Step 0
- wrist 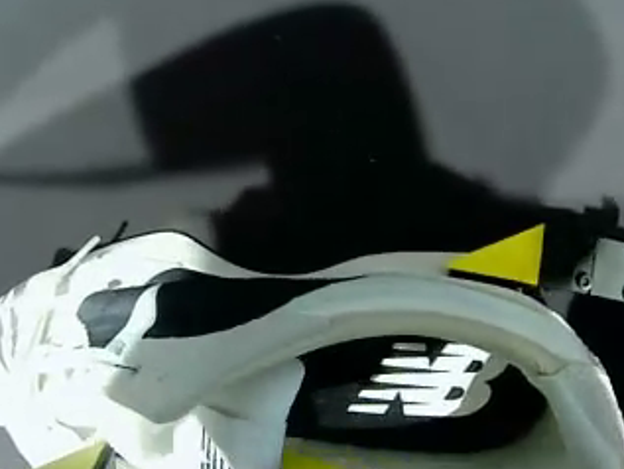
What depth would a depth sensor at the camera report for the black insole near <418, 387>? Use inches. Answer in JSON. {"value_in": 5.6}
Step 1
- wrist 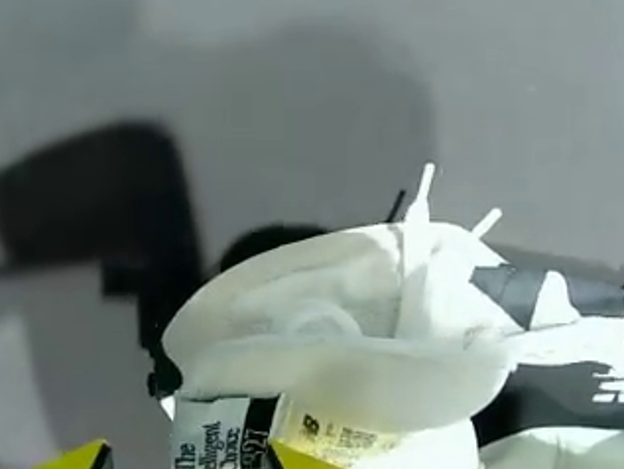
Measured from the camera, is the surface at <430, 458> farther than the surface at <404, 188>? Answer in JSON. {"value": false}
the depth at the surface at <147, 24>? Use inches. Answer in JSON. {"value_in": 7.4}
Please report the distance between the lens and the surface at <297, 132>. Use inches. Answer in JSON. {"value_in": 7.5}
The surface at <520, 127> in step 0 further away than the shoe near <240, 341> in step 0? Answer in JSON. {"value": true}
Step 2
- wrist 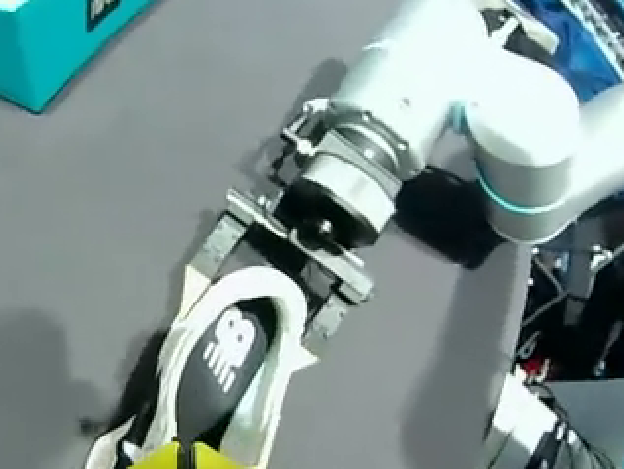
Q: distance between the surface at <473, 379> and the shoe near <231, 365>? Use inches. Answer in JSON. {"value_in": 12.2}
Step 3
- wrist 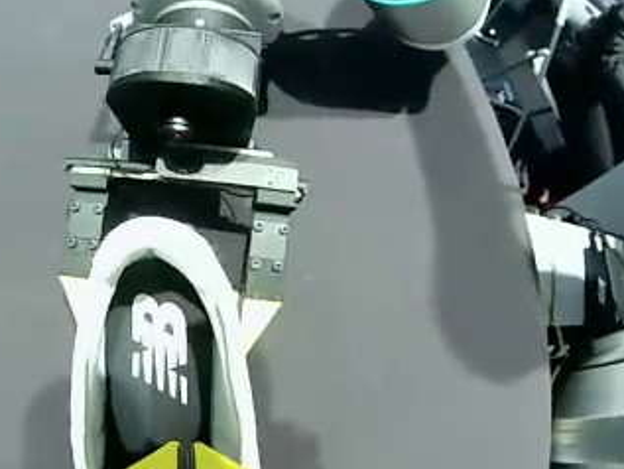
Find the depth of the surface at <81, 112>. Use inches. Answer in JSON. {"value_in": 11.2}
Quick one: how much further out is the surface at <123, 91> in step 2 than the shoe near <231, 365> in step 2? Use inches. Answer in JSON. {"value_in": 2.8}
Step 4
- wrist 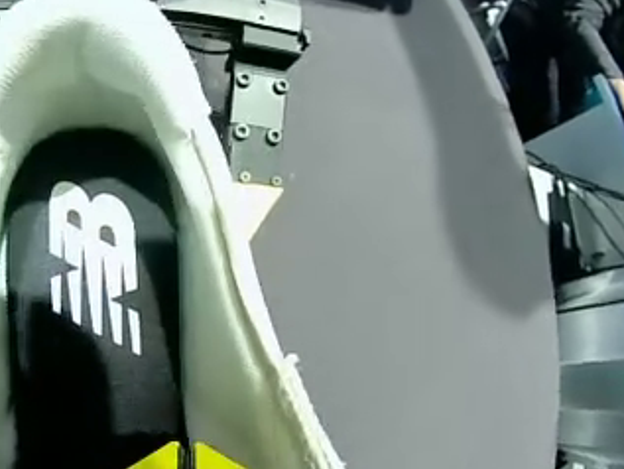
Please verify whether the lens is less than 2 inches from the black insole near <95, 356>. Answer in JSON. {"value": false}
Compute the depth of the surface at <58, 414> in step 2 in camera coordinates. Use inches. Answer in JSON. {"value_in": 10.1}
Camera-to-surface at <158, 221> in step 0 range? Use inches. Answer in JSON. {"value_in": 7.7}
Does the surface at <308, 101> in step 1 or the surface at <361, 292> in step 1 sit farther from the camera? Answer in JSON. {"value": "surface at <308, 101> in step 1"}
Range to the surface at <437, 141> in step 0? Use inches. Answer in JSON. {"value_in": 6.9}
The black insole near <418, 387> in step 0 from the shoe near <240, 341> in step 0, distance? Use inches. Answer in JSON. {"value_in": 3.1}
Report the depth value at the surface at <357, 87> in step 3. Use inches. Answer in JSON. {"value_in": 15.2}
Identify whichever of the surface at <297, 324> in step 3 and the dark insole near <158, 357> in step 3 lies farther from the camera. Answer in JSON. {"value": "surface at <297, 324> in step 3"}
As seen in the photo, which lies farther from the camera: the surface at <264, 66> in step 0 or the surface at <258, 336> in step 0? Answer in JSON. {"value": "surface at <264, 66> in step 0"}
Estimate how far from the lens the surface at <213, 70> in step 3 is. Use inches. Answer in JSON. {"value_in": 6.0}
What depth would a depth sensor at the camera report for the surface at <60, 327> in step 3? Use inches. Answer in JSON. {"value_in": 8.8}
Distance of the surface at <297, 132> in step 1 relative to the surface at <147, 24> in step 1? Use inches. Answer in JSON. {"value_in": 3.9}
